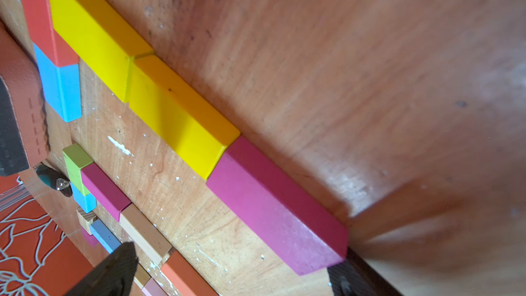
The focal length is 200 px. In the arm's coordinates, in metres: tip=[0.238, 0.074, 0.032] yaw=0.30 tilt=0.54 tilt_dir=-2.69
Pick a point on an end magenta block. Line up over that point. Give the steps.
End magenta block: at (276, 207)
Going straight down, the gripper lands at: (259, 210)
Gap right in the picture ~ 0.014 m
Gap up in the picture ~ 0.024 m
Picture right, in the arm's axes = (cos(yaw), sin(yaw)) = (cos(0.30), sin(0.30)) = (0.955, 0.296)
Picture up, in the arm's axes = (-sin(yaw), cos(yaw)) = (-0.296, 0.955)
Move = gap right * picture right + gap up * picture up = 0.014 * (0.955, 0.296) + 0.024 * (-0.296, 0.955) = (0.006, 0.027) m
New position = tip + move = (0.238, 0.074) + (0.006, 0.027) = (0.244, 0.101) m
Length of the move = sqrt(0.006**2 + 0.027**2) = 0.028 m
Lined up before moving (within 0.02 m)? 0.028 >= 0.02, so no
